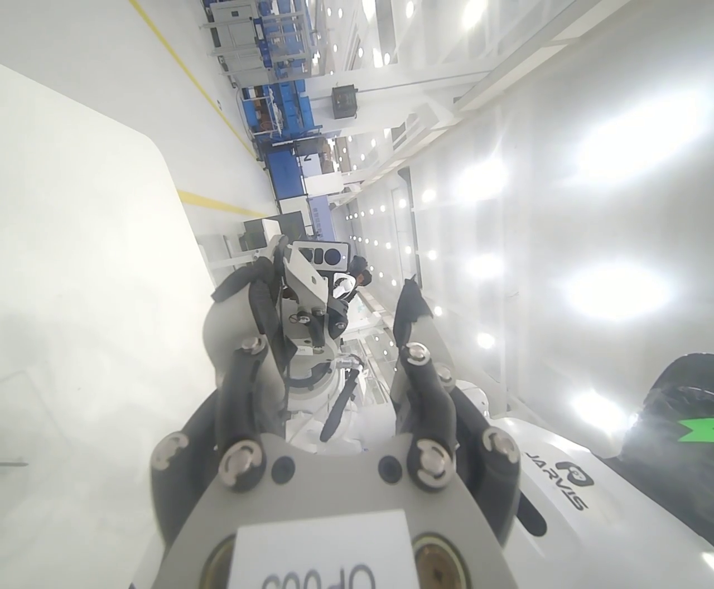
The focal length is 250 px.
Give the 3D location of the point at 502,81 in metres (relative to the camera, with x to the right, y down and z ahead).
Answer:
(2.082, -2.760, 3.247)

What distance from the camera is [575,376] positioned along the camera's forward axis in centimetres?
331.2

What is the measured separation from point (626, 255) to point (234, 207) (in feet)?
13.935

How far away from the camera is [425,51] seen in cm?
448.5

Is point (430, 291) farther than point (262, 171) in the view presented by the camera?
Yes

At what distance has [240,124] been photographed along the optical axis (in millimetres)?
4635

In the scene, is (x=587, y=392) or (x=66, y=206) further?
(x=587, y=392)

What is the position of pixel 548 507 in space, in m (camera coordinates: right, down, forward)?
(0.239, 0.251, 0.290)

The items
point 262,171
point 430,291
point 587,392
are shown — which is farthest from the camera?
point 430,291

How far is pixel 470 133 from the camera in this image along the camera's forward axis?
166.87 inches

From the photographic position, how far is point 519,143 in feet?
10.848

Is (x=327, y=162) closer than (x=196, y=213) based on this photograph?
No

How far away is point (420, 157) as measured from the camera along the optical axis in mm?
5599

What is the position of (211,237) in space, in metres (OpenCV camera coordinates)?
(-1.232, -0.516, 2.323)

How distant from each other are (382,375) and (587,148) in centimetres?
538.5

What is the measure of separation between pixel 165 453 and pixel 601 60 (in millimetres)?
4165

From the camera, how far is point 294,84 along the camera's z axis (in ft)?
16.225

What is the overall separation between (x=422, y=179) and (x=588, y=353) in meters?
4.389

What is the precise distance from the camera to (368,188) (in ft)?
24.444

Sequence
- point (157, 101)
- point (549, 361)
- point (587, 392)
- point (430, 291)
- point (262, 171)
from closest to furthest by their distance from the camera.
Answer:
point (157, 101), point (587, 392), point (549, 361), point (262, 171), point (430, 291)

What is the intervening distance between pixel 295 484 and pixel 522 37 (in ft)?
16.864

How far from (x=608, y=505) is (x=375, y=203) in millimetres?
7667

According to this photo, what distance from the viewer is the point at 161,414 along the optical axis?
0.350 meters
